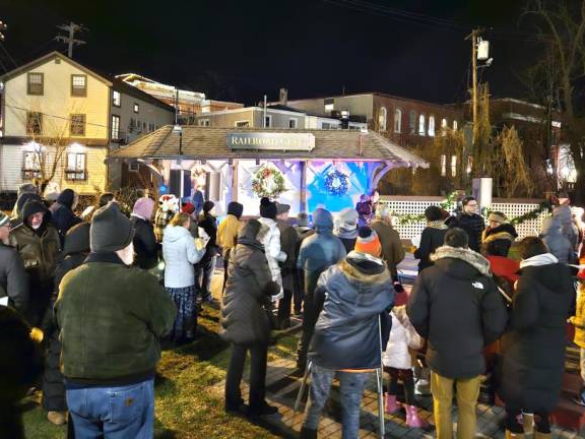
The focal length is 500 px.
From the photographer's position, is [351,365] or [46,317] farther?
[46,317]

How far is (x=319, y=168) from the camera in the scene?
639 inches

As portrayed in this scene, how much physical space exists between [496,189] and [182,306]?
76.3 feet

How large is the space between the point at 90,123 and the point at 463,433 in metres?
37.0

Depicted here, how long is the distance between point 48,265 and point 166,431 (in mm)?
2040

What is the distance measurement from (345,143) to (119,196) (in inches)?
441

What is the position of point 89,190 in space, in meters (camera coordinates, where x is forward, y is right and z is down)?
(36.02, -14.38, -2.06)

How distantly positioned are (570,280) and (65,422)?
4.57 metres

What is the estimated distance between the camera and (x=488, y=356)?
493 cm

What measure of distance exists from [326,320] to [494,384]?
2.13m

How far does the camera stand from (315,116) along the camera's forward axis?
4112 cm

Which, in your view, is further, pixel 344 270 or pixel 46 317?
pixel 46 317

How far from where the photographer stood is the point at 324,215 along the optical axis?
18.9 feet

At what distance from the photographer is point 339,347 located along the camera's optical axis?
12.8 feet

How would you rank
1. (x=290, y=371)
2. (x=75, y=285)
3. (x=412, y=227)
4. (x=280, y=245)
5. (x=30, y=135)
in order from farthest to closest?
(x=30, y=135) > (x=412, y=227) > (x=280, y=245) > (x=290, y=371) > (x=75, y=285)

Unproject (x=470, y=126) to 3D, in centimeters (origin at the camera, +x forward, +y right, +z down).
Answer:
(1845, 667, -347)

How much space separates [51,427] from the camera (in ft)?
15.1

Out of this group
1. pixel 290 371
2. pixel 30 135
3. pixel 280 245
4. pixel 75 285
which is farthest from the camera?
pixel 30 135

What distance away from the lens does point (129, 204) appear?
2083 centimetres

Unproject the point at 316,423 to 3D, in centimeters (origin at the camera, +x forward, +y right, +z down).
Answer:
(404, 19, 165)

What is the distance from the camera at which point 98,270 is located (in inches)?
113

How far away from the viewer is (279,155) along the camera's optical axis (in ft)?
51.5

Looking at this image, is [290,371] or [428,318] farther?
[290,371]
